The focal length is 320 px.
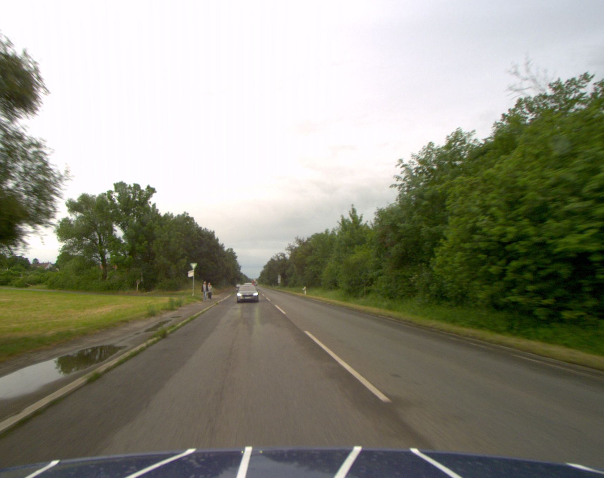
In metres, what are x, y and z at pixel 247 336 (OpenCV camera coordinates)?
(-1.75, 3.03, 9.58)

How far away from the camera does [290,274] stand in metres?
80.0

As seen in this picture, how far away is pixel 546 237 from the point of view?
9.37 m

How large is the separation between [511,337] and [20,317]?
71.9 ft

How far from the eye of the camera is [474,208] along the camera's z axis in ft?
37.0

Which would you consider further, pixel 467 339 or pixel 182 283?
pixel 182 283

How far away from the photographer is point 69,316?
15.4 metres

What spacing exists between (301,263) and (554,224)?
43453 mm

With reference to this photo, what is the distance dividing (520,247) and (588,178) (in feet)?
7.32

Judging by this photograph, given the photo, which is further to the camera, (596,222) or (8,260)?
(596,222)

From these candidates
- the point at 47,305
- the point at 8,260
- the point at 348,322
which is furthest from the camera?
the point at 47,305

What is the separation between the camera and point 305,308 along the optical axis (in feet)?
67.2

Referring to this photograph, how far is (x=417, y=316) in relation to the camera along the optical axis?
16.1m

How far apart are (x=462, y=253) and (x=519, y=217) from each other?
2.18 meters

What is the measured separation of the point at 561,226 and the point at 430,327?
14.6 feet

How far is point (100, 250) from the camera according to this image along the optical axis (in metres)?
45.8

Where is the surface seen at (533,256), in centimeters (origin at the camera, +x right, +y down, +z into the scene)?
(593, 56, 963)

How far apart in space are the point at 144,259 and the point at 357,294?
32108mm

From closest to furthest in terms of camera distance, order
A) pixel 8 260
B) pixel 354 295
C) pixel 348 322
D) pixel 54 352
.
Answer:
1. pixel 54 352
2. pixel 8 260
3. pixel 348 322
4. pixel 354 295

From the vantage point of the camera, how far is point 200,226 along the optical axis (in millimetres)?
54477

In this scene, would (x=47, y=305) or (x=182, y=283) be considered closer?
(x=47, y=305)

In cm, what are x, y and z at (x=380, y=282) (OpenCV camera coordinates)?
(562, 336, 2522)

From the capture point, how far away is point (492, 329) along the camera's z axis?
1166cm
